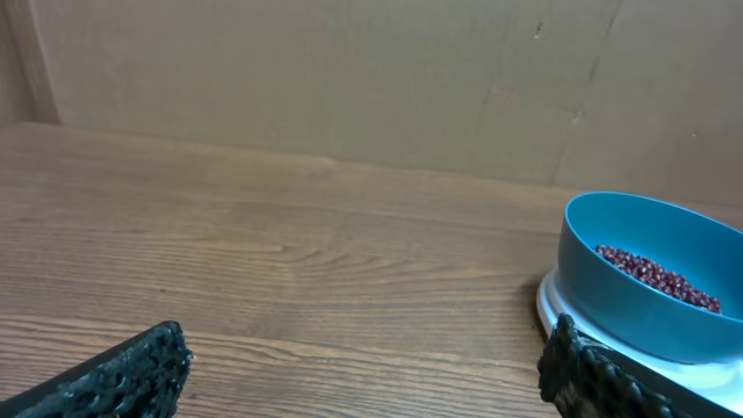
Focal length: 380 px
the scale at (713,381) gripper-relative location	250 millimetres right, 161 millimetres down, 121 millimetres forward
L/R offset from the gripper to the teal bowl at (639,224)	263 millimetres right
the teal bowl ahead of fingertips along the gripper's axis	255 millimetres
